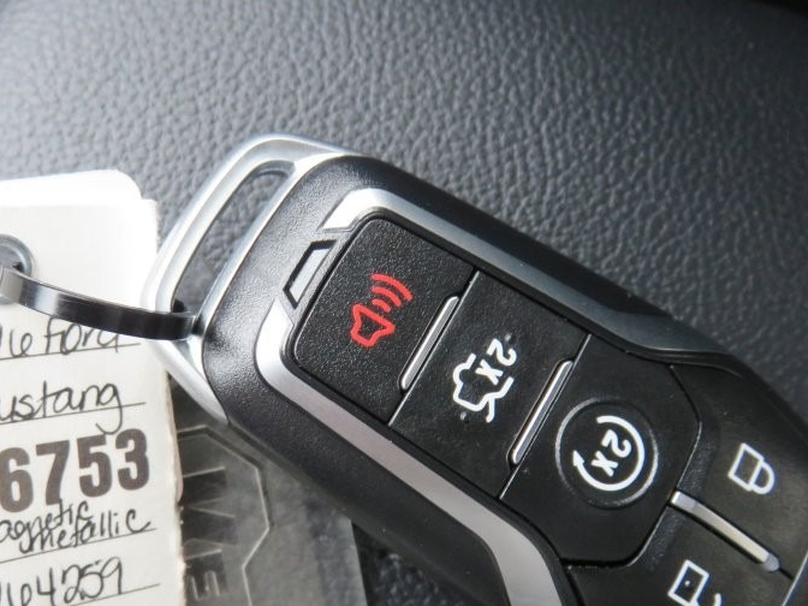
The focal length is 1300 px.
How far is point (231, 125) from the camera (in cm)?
15.9
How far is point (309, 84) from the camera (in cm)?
16.0
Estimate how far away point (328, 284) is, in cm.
13.7
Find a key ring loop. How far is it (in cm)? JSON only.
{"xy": [17, 285], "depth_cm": 13.4}
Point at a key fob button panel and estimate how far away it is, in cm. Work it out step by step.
Position in the image: (605, 457)
Edges: (563, 558), (647, 361)
Size in pixels = √((647 − 563)² + (558 − 361)²) = 214 px
Real size ≈ 2.2 cm
Distance = focal length × real size / size in pixels = 1300 × 2.2 / 214 = 13.4 cm
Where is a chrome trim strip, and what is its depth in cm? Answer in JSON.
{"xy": [435, 491], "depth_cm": 13.6}
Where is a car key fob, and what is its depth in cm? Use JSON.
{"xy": [514, 422], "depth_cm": 13.6}
